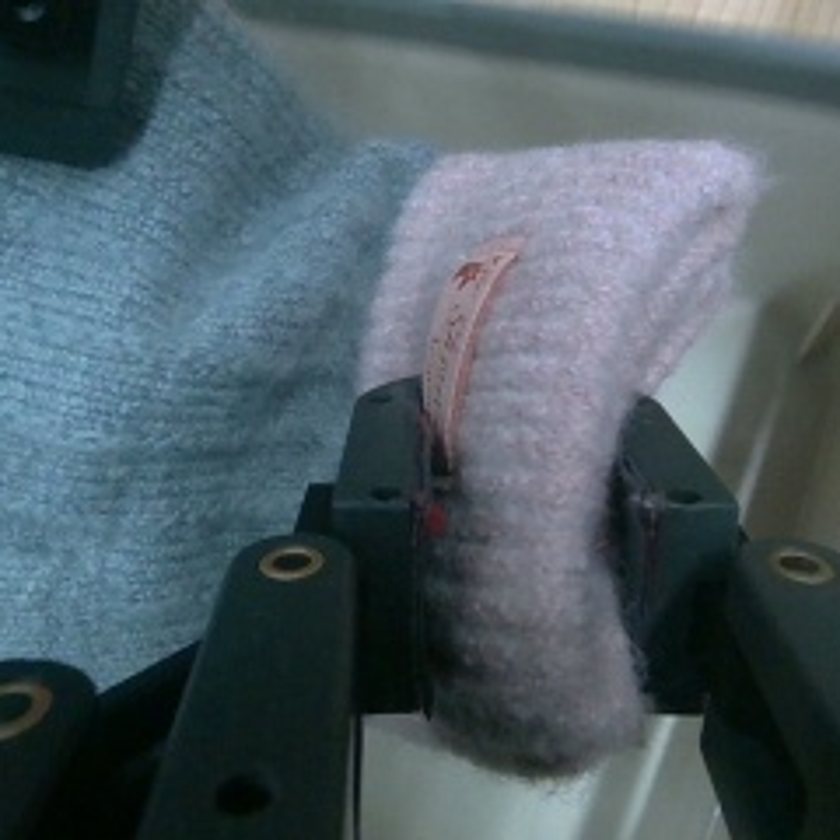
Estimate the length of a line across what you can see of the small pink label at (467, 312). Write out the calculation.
Real size ~ 2.6 cm
Endpoints: (433, 425), (490, 241)
Apparent size = sqrt((490 - 433)**2 + (425 - 241)**2) = 193 px
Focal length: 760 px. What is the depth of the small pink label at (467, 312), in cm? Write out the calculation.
Depth = focal length * real size / apparent size = 760 * 2.6 / 193 = 10.2 cm
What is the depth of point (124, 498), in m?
0.155
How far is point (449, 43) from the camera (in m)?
0.158
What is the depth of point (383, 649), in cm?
7.7
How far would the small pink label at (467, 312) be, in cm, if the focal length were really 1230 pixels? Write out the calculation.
Depth = focal length * real size / apparent size = 1230 * 2.6 / 193 = 16.6 cm
